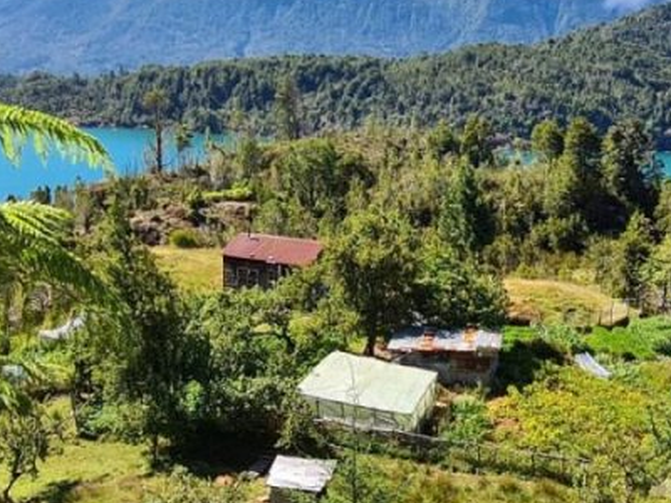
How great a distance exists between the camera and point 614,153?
155 ft

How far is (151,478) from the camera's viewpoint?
744 inches

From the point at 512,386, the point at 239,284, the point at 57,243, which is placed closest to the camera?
the point at 57,243

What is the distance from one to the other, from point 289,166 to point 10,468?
36707 millimetres

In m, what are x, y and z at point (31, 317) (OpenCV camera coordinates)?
(-2.22, 0.46, 5.75)

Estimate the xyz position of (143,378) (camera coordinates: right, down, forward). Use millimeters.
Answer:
(-4659, 3068, 19050)

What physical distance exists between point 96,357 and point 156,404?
2604 millimetres

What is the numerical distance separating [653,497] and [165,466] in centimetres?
1187

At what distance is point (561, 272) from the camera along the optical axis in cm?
4139

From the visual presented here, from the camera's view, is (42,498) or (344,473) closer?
(344,473)

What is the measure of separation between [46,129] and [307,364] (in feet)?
67.9

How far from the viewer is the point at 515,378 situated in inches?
962

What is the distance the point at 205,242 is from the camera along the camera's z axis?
4967 cm

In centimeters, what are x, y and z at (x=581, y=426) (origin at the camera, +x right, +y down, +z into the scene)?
(691, 487, 1995)

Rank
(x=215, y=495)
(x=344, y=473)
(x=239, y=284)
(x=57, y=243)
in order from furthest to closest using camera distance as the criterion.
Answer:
1. (x=239, y=284)
2. (x=215, y=495)
3. (x=344, y=473)
4. (x=57, y=243)

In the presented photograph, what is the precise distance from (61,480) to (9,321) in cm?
1494

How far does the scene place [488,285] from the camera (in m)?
28.3

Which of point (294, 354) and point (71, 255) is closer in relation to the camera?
point (71, 255)

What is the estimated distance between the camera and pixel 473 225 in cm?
4349

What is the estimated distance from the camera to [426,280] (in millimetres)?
27650

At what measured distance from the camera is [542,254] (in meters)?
43.8

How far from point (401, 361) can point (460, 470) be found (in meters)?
6.93

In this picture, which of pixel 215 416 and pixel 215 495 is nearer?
pixel 215 495
